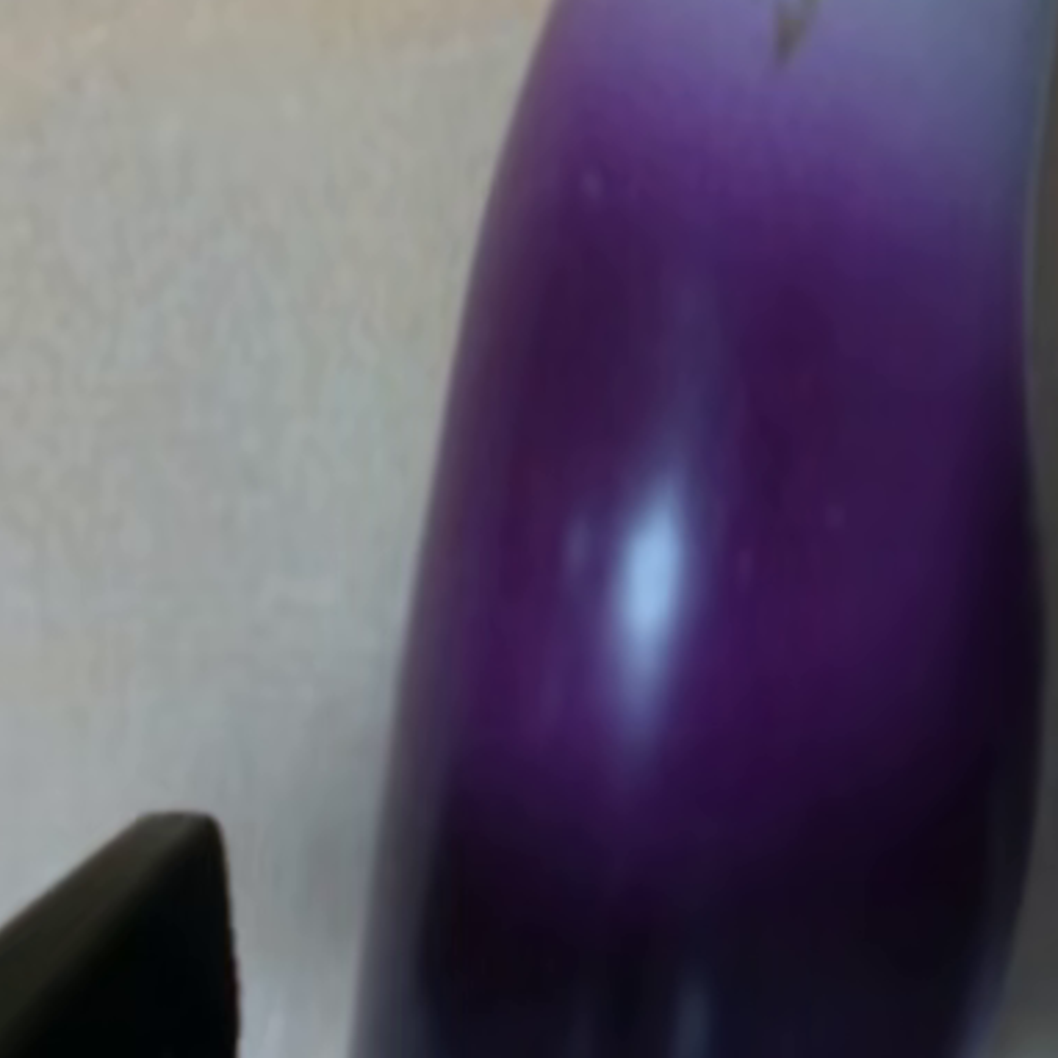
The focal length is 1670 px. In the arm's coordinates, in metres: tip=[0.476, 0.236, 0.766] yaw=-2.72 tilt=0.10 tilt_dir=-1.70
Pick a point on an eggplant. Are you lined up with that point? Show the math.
Eggplant: pixel (738, 560)
Where the gripper would land: (729, 926)
Error right in the picture ≈ 0.001 m
Error up in the picture ≈ 0.031 m
Picture right, in the arm's axes = (cos(yaw), sin(yaw)) = (cos(-2.72), sin(-2.72)) = (-0.912, -0.409)
Picture up, in the arm's axes = (-sin(yaw), cos(yaw)) = (0.409, -0.912)
Move = error right * picture right + error up * picture up = 0.001 * (-0.912, -0.409) + 0.031 * (0.409, -0.912) = (0.012, -0.029) m
Target = tip + move = (0.476, 0.236) + (0.012, -0.029) = (0.488, 0.207) m
Length of the move = sqrt(0.012^2 + (-0.029)^2) = 0.031 m
Lined up (within 0.02 m)? 0.031 >= 0.02, so no
